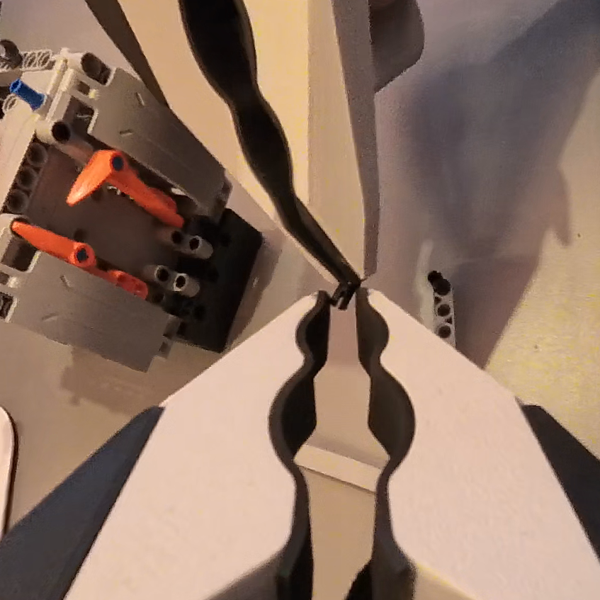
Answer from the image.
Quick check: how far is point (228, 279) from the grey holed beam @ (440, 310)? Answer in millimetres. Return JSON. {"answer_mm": 92}
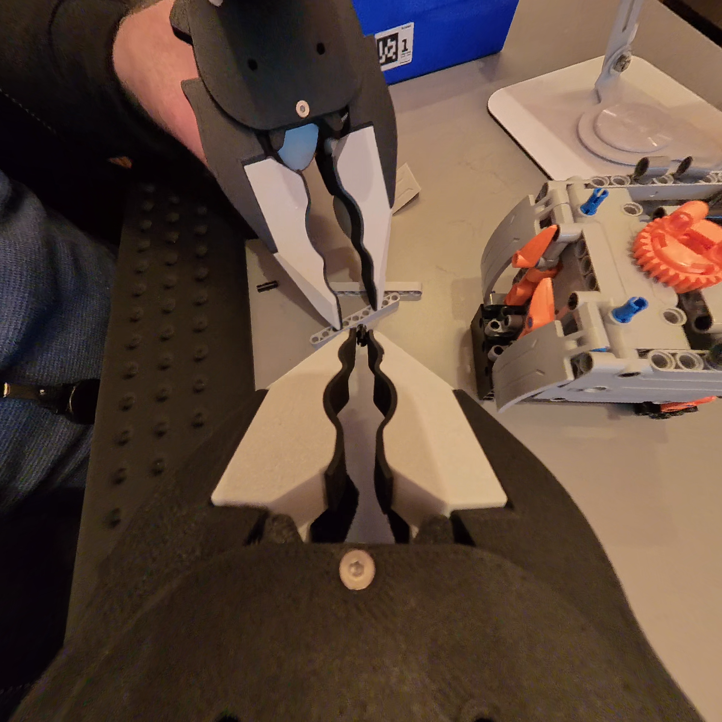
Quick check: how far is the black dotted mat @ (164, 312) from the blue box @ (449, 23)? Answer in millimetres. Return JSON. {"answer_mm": 380}
